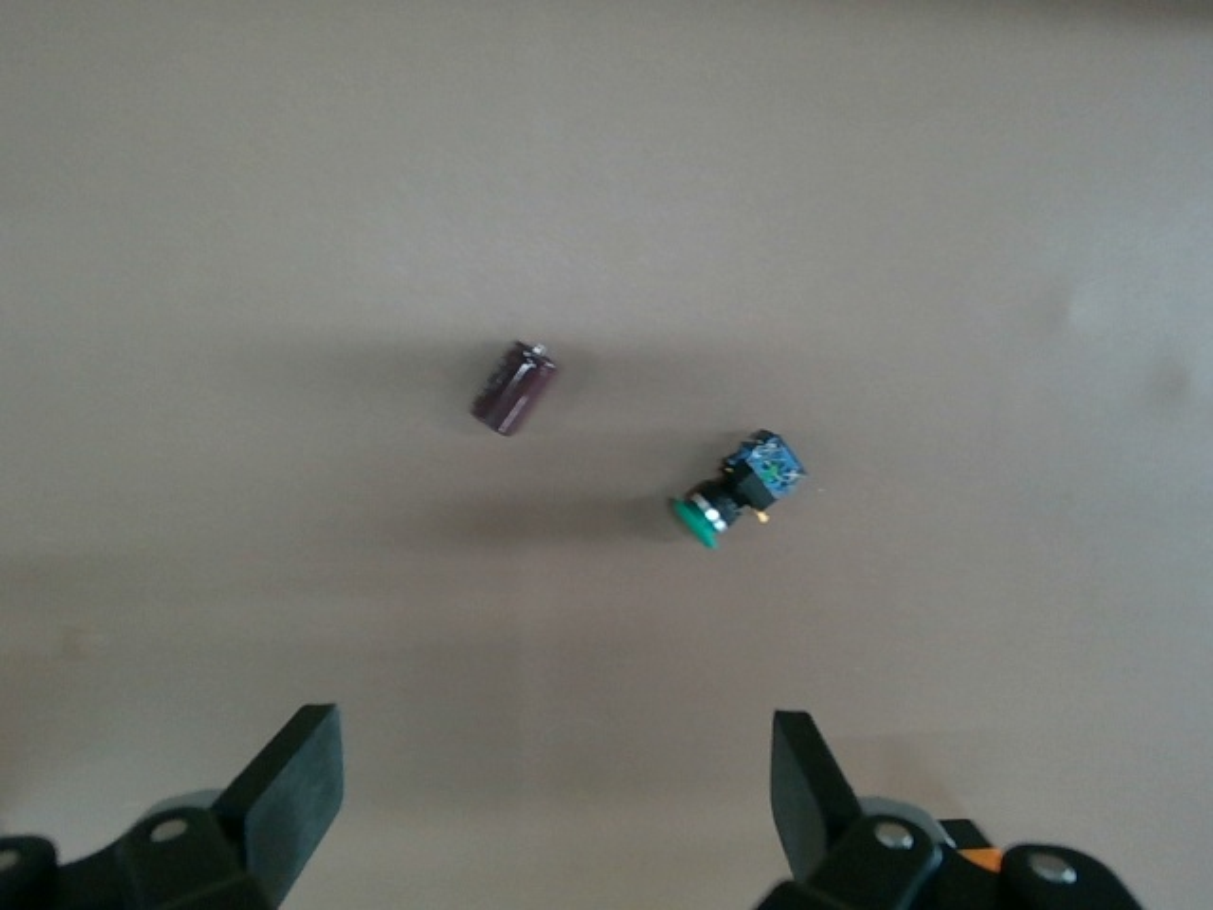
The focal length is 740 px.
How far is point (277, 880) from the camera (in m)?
0.122
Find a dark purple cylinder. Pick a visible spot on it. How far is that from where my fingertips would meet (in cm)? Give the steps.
Where the fingertips would meet: pixel (563, 725), depth ~ 16.4 cm
Dark purple cylinder: pixel (524, 370), depth ~ 42.6 cm
Forward = object depth - fingertip depth = 42.6 - 16.4 = 26.2 cm
Right of the fingertips ~ -4.0 cm
Down from the fingertips ~ -11.0 cm
Total distance = sqrt(forward**2 + right**2 + down**2) = sqrt(26.2**2 + (-4.0)**2 + (-11.0)**2) = 28.7 cm
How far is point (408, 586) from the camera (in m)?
0.470
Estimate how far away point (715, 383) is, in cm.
46.2
